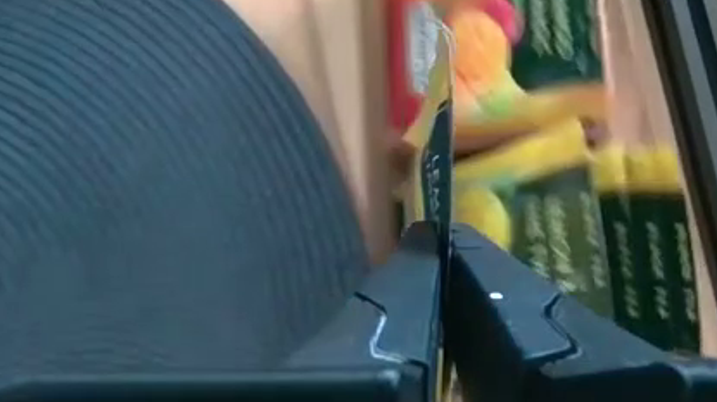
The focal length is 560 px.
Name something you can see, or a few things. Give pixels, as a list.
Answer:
- yellow tea sachet (437,109)

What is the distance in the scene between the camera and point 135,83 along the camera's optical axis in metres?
0.22

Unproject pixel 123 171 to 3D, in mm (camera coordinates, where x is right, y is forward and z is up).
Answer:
(-89, 221, 12)

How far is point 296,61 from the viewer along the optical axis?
0.736 ft

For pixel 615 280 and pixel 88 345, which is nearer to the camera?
pixel 615 280

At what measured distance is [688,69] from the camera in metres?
0.20

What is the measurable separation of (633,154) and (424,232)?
3.21 inches

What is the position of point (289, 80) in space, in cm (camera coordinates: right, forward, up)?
(-2.7, 22.2, 4.8)

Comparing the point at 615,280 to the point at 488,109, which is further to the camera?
the point at 488,109

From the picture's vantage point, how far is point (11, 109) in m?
0.22

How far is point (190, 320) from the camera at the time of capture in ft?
0.70

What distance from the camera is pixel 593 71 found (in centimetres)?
16.3

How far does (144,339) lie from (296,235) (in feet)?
0.22

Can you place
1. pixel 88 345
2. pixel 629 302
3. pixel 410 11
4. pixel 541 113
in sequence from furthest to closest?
pixel 88 345, pixel 410 11, pixel 541 113, pixel 629 302

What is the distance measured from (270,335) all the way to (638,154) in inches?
5.52

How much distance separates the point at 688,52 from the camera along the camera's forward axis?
0.666ft

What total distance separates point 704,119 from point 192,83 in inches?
7.72

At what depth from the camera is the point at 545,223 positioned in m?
0.15
